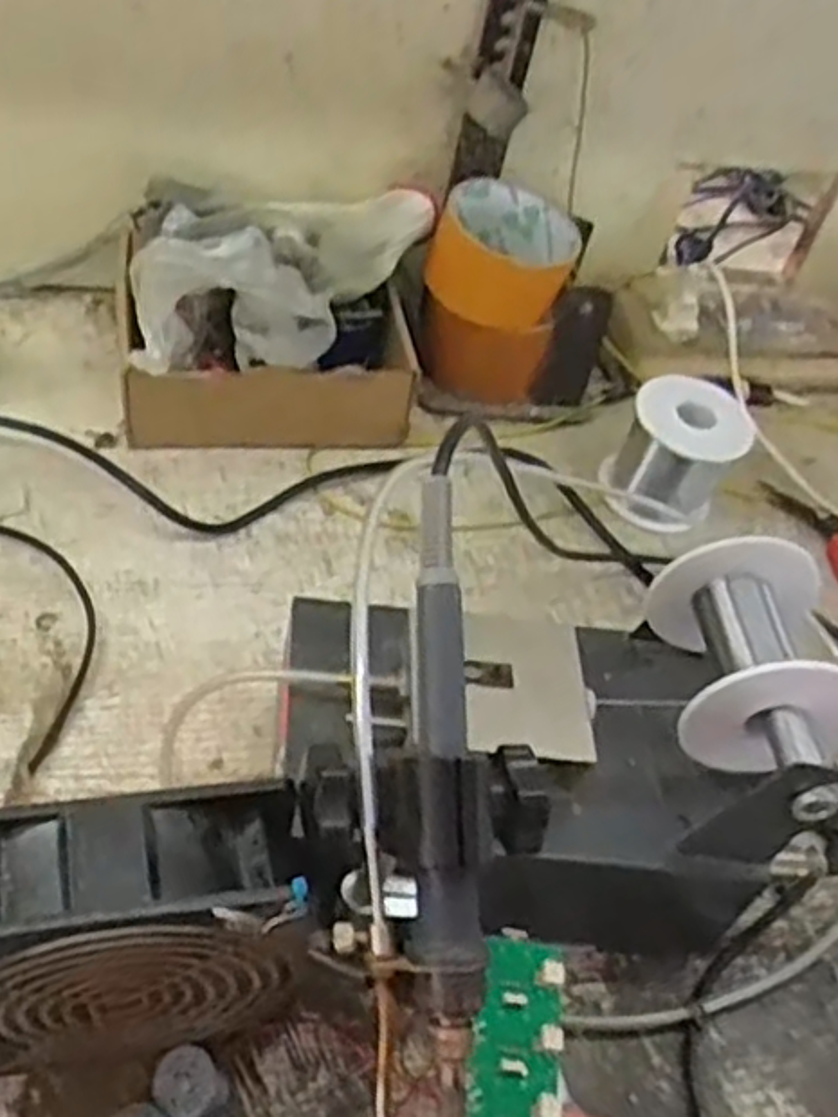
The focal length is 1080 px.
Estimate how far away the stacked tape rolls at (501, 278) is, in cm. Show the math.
Edge pixels: (525, 189), (455, 395)
Actual span ≈ 13.4 cm
Apparent span = √((525 - 455)² + (395 - 189)²) = 218 px
Distance = focal length × actual span / apparent span = 1080 × 13.4 / 218 = 66.4 cm
